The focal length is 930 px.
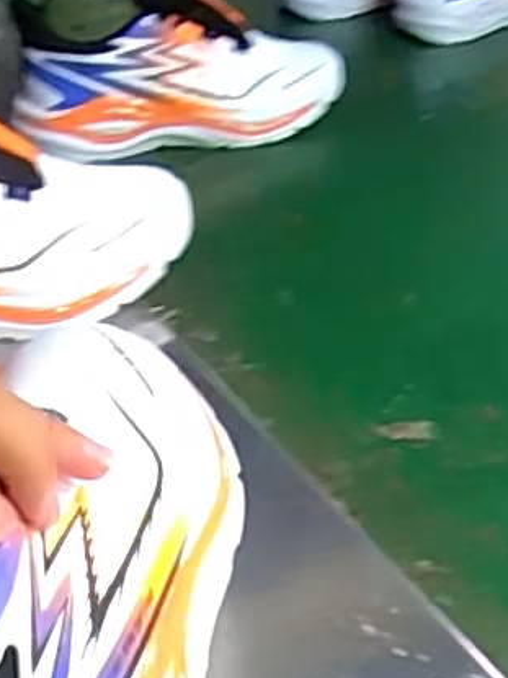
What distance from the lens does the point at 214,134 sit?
74.3 cm

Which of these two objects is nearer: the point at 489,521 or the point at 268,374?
the point at 489,521

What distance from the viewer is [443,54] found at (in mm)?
909

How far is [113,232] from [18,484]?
276 mm

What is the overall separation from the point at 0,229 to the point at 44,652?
297 mm

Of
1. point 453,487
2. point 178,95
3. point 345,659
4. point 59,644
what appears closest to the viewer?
point 59,644

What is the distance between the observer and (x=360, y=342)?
548 mm

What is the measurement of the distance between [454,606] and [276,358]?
187mm

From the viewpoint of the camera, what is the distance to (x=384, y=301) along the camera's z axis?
1.891 feet

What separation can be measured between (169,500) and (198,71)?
0.484m

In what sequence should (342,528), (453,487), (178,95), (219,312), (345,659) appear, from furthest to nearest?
(178,95)
(219,312)
(453,487)
(342,528)
(345,659)

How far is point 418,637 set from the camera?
35.5 cm

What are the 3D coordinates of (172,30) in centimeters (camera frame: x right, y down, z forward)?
(-6.0, -22.9, 69.6)

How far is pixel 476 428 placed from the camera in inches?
19.06

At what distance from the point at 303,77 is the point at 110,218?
294mm

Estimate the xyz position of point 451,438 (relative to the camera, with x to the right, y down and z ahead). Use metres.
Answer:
(0.103, 0.052, 0.482)

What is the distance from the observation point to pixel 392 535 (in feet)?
1.435

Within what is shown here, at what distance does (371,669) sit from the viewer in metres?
0.344

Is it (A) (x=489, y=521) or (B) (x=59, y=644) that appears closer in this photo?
(B) (x=59, y=644)

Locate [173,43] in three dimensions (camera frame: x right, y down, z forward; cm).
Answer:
(-6.0, -22.1, 70.1)

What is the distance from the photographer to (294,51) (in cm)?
76.1

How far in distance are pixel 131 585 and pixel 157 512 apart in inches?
1.32

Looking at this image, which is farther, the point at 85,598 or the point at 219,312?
the point at 219,312
